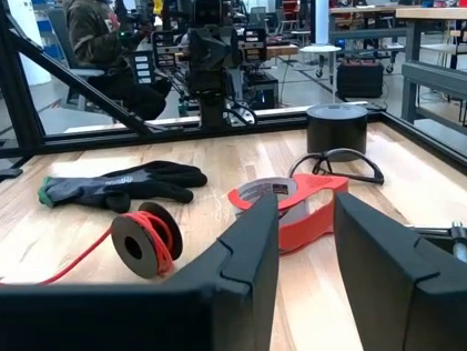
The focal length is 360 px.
Depth-wise, along the approach, the red tape dispenser near column 306, row 227 lies in front of the fingers by 23.2 centimeters.
The gap between the jaw tips and the dark round disc near column 151, row 207 is about 28.3 centimeters.
For the jaws to point directly at the red tape dispenser near column 306, row 227, the camera frame direction is down.
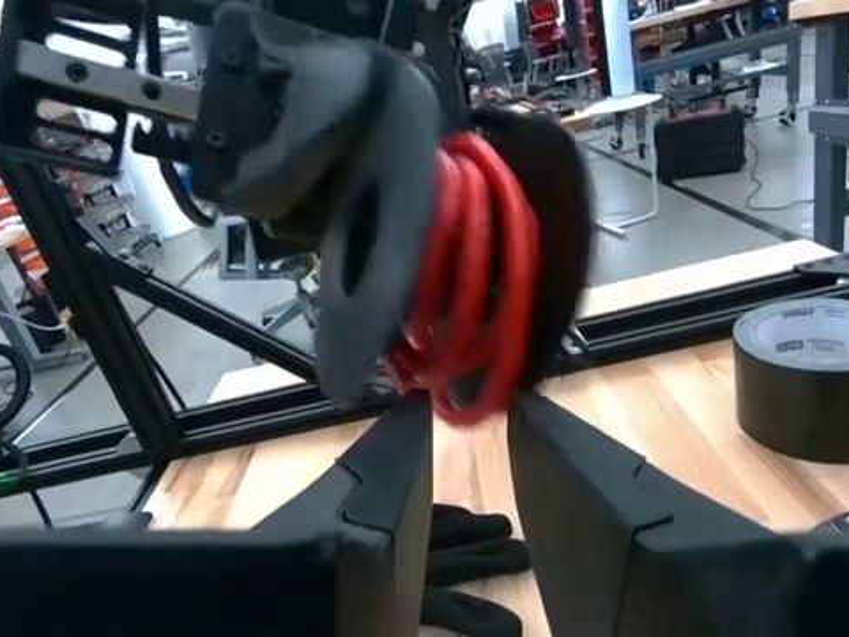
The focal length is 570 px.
Depth-wise, along the approach, the spool near column 826, row 351 lies in front of the fingers by 25.2 centimeters.
